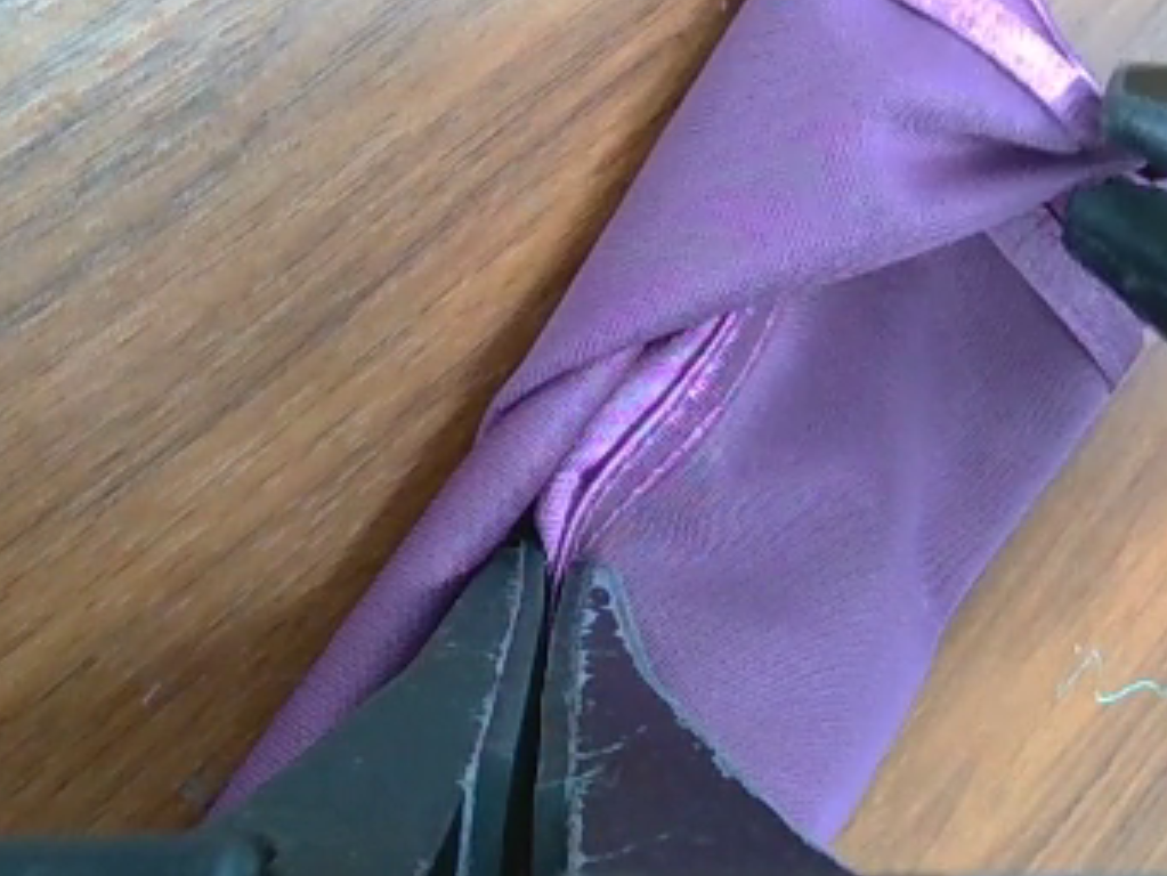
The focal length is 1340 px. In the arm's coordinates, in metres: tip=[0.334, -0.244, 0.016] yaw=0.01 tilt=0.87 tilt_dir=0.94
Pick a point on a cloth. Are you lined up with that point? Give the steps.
Cloth: at (826, 354)
Where the gripper would land if it went straight down: (510, 566)
Gap right in the picture ≈ 0.037 m
Gap up in the picture ≈ 0.024 m
Picture right, in the arm's axes = (cos(yaw), sin(yaw)) = (cos(0.01), sin(0.01)) = (1.000, 0.010)
Picture up, in the arm's axes = (-sin(yaw), cos(yaw)) = (-0.010, 1.000)
Move = gap right × picture right + gap up × picture up = 0.037 × (1.000, 0.010) + 0.024 × (-0.010, 1.000) = (0.037, 0.024) m
Target = tip + move = (0.334, -0.244) + (0.037, 0.024) = (0.371, -0.220) m
Length of the move = √(0.037² + 0.024²) = 0.044 m
Lined up (within 0.02 m)? 0.044 ≥ 0.02, so no
